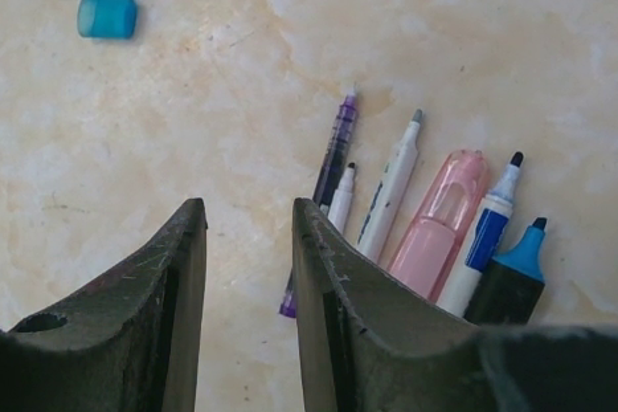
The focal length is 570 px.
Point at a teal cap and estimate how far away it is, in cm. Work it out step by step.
Pixel: (106, 11)
Edges: (78, 15), (135, 15)
Apparent span = 135 - 78 = 57 px
Actual span: about 3.5 cm
Depth = focal length * actual span / apparent span = 570 * 3.5 / 57 = 35.0 cm
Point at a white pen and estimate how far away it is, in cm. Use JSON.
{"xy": [398, 168], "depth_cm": 28.0}
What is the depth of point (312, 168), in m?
0.301
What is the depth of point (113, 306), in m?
0.081
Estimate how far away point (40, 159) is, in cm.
34.6
